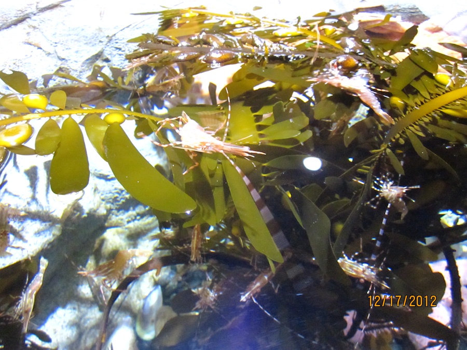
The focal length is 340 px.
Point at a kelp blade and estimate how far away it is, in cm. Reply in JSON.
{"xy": [250, 214], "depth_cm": 36.1}
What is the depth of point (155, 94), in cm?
53.1
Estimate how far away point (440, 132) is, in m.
0.389
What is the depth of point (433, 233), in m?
0.405
